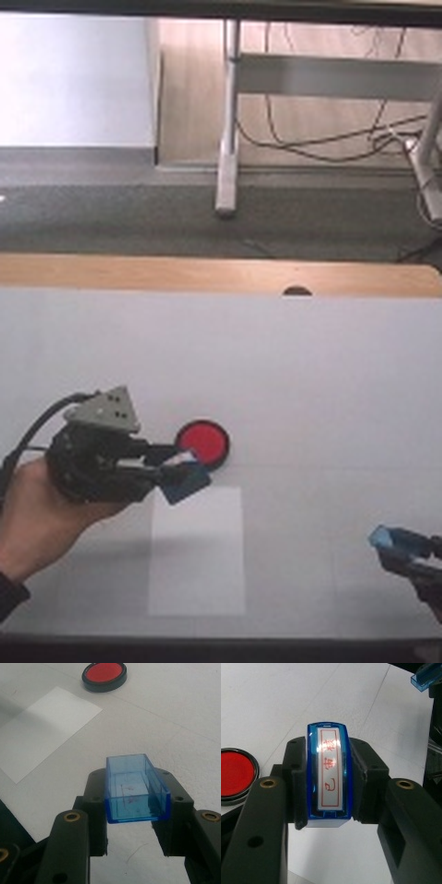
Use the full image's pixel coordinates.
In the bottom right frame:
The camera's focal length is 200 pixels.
Operator: What's the z-distance of the spot at (x=339, y=748) from the camera, in centimetres?
Robot: roughly 10.4 cm
Operator: Using depth, how far is the blue stamp at pixel (x=329, y=774) from the spot at (x=252, y=757), in centimetres?
Robot: roughly 15.7 cm
Operator: Compare the blue stamp at pixel (x=329, y=774) with the spot at (x=376, y=714): which one is closer to the camera?
Robot: the blue stamp at pixel (x=329, y=774)
